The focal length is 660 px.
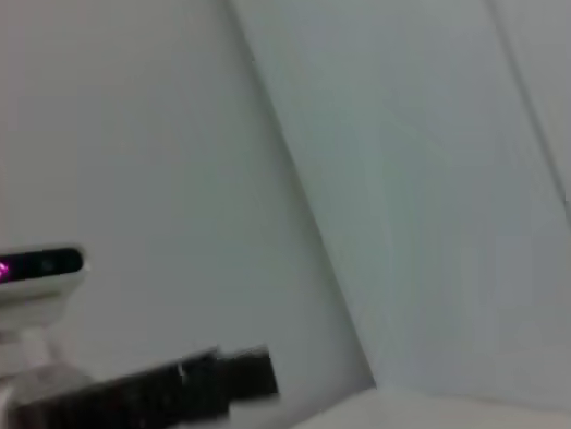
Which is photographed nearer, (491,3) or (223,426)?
(491,3)

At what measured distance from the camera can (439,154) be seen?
0.656m

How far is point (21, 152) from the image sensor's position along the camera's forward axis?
0.770m

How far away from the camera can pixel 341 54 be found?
2.428 feet

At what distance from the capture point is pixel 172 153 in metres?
0.849

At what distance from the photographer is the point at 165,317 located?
815 mm

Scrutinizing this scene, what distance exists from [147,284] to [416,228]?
0.333m

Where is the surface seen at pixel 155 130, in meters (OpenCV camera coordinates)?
(-0.166, -0.107, 0.844)

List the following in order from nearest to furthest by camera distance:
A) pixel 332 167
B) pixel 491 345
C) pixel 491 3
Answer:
pixel 491 3, pixel 491 345, pixel 332 167

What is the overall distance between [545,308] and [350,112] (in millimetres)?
302

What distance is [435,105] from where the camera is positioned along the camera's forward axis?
641mm

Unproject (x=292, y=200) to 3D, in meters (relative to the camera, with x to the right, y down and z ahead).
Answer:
(0.010, -0.020, 0.914)

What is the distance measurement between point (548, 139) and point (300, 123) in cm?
37.3

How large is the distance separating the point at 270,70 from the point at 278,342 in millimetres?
360

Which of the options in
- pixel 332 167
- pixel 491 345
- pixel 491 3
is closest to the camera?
pixel 491 3

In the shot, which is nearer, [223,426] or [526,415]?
[526,415]

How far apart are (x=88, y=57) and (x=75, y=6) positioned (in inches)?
2.58

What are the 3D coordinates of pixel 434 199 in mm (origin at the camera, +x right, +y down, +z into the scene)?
(154, -16, 684)

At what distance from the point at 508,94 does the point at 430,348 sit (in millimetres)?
332

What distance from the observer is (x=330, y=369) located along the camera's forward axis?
2.957 ft

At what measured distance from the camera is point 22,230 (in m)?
0.757

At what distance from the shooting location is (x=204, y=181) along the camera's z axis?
862 millimetres

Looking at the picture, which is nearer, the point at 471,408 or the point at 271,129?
the point at 471,408
